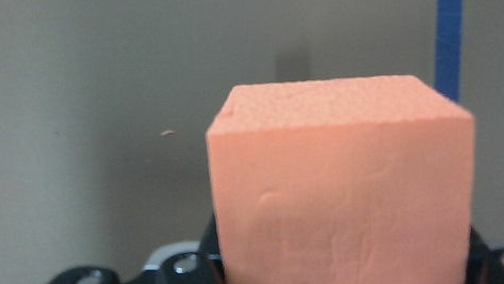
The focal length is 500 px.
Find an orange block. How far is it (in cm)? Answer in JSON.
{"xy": [342, 177], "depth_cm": 11.4}
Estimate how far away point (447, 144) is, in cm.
11.3
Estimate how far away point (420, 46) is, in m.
0.193
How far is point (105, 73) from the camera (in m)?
0.195
